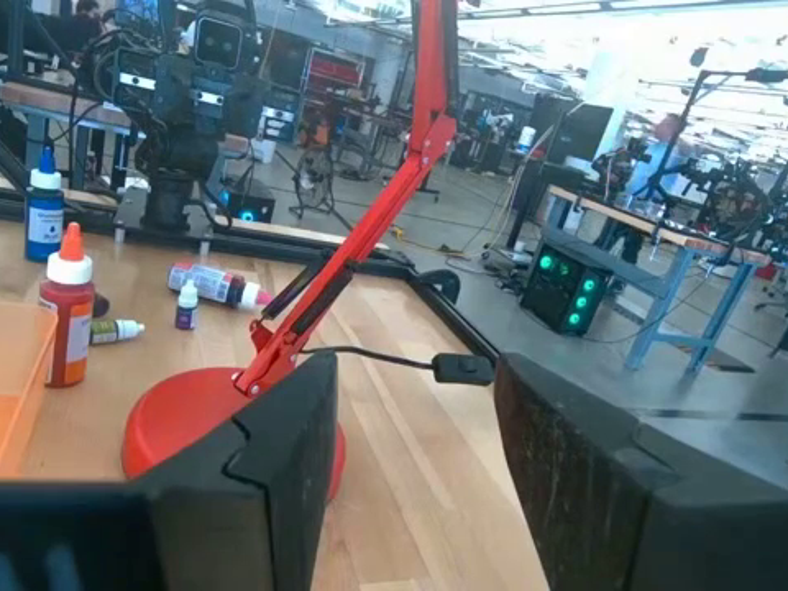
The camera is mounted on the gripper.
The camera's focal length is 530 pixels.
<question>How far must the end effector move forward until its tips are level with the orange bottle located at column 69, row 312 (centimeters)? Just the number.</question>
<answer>24.1</answer>
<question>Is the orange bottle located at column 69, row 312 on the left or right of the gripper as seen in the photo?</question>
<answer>left</answer>
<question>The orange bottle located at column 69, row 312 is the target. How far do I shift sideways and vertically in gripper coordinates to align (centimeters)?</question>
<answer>left by 21.3, down by 8.3</answer>
